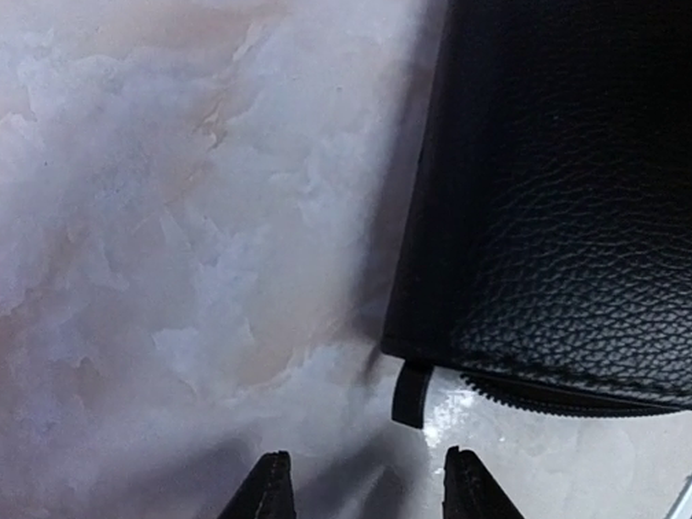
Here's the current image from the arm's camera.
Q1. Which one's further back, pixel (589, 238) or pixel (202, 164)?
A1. Pixel (202, 164) is further.

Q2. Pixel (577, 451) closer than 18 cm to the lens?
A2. Yes.

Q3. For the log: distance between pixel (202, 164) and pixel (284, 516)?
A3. My estimate is 8.4 cm.

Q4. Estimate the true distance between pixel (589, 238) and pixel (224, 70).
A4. It comes to 9.9 cm.

